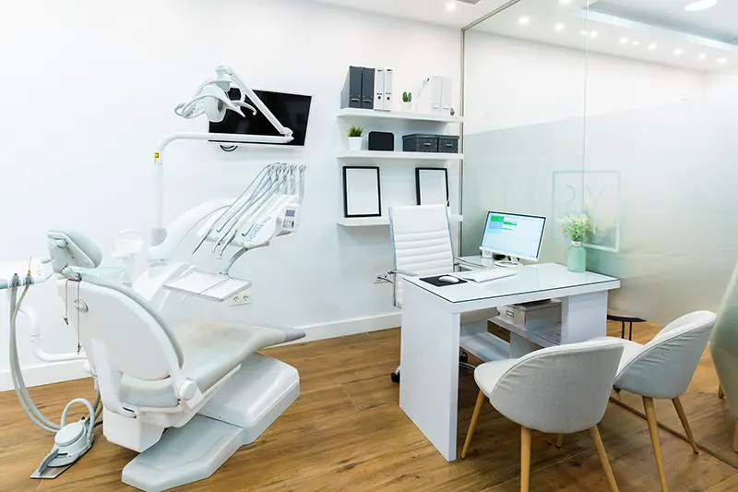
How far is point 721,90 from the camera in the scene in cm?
201

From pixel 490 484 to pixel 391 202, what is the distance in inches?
93.4

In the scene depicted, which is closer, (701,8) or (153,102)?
(701,8)

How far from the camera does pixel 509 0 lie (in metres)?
3.37

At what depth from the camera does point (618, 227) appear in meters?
2.59

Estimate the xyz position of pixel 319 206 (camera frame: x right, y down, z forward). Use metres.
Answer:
(-0.40, -0.32, 3.54)

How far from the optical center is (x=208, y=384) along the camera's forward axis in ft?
6.18

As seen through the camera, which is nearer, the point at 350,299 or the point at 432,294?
the point at 432,294

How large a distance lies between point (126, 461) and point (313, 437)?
0.88 meters

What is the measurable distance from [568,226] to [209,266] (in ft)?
8.21

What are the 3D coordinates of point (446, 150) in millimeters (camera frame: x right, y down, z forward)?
(664, -819, 3742)

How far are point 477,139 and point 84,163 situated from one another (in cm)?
305

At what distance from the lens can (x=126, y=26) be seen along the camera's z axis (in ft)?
9.29

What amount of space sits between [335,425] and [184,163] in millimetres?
2037

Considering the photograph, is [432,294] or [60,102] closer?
[432,294]

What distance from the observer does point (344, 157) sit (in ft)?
11.4

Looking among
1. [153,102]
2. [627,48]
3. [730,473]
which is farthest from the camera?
[153,102]

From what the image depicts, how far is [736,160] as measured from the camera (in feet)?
6.52

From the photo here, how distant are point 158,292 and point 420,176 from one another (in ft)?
7.98

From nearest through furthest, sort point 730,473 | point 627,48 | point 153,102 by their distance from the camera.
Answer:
point 730,473
point 627,48
point 153,102

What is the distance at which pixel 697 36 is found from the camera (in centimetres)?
211

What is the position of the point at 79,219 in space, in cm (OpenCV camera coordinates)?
(-190, -18, 285)

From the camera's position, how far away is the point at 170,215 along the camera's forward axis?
307 centimetres
